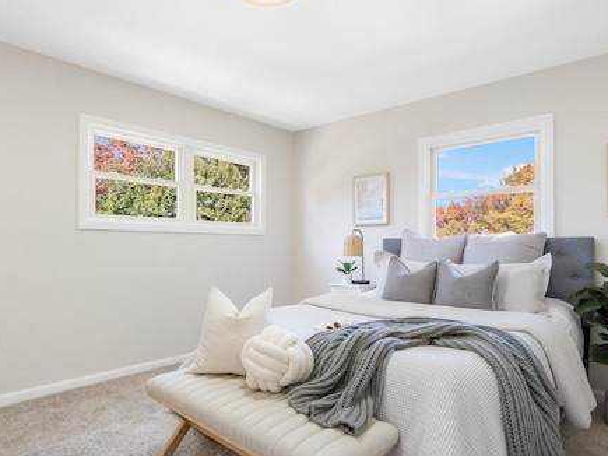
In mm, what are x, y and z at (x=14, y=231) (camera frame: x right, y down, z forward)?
(-1956, 25, 2598)

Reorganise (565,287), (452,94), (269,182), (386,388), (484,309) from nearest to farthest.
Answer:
(386,388), (484,309), (565,287), (452,94), (269,182)

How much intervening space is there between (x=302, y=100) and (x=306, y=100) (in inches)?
1.5

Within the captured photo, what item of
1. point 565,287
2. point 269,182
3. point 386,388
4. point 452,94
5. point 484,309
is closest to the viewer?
point 386,388

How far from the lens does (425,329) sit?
175 cm

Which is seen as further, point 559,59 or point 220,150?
point 220,150

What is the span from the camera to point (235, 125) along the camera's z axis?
4.11 meters

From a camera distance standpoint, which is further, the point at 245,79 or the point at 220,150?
the point at 220,150

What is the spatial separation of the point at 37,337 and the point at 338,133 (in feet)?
10.9

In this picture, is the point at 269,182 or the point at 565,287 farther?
the point at 269,182

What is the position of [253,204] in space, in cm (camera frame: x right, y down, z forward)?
(-56, -25, 433)

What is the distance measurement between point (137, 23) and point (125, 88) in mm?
957

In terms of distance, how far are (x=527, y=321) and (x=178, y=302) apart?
8.89 ft

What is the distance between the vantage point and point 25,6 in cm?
222

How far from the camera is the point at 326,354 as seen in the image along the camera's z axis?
1669mm

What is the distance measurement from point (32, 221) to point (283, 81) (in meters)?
2.15

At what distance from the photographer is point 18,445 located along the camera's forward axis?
6.53 feet

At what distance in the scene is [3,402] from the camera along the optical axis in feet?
8.12

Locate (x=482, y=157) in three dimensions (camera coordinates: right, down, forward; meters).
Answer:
(1.52, -0.60, 3.49)

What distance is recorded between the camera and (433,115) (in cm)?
369

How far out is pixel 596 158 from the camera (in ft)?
9.57

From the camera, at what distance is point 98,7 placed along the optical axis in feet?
7.37

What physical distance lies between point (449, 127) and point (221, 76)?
6.57ft
